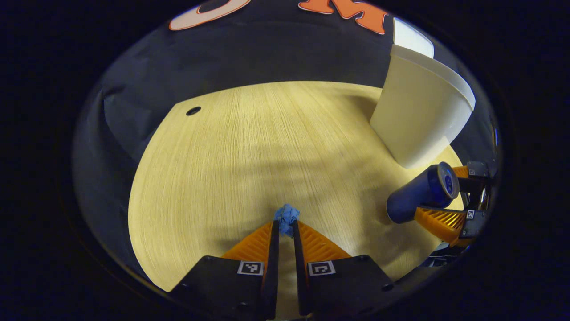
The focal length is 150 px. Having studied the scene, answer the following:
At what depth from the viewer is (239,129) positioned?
0.289m

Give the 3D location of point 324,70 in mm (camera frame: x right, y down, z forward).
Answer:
(163, -425, 444)

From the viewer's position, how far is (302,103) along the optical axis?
0.355 metres

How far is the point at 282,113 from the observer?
0.322 meters

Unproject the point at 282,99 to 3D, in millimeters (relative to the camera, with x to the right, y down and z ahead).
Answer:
(-3, -209, 371)

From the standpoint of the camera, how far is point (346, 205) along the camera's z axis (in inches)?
7.50

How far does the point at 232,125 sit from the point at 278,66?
33.6cm

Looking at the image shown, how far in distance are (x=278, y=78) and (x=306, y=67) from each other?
4.80 inches

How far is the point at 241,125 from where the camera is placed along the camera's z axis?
29.6 cm

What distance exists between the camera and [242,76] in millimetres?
419

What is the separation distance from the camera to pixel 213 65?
342mm

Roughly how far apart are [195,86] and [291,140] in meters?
0.482

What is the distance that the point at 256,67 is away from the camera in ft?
1.311

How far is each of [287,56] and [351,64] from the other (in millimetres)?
273

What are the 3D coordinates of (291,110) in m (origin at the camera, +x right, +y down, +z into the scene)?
(0.017, -0.148, 0.331)

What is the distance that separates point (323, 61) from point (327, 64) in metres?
0.025

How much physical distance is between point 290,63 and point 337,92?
21.4 centimetres

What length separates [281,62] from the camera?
1.290 feet
